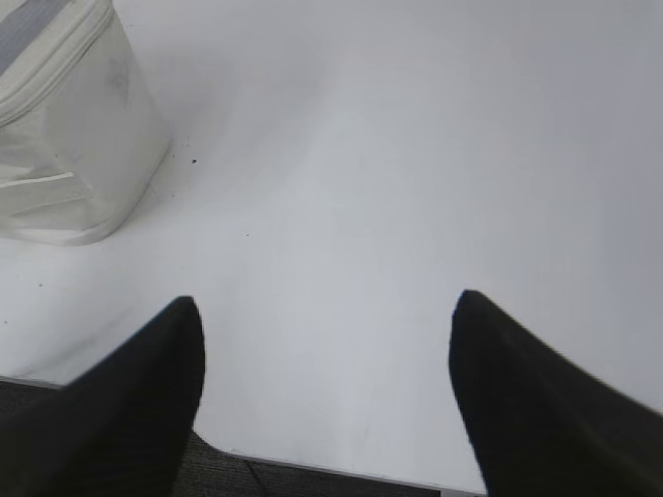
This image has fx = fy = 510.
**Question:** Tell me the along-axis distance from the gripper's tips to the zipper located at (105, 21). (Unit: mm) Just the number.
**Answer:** 249

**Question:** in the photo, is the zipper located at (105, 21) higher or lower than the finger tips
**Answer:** higher

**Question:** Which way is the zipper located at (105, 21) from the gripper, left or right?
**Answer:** left

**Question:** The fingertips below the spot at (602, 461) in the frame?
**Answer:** no

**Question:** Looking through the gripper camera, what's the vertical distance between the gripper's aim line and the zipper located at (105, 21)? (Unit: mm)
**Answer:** up: 59

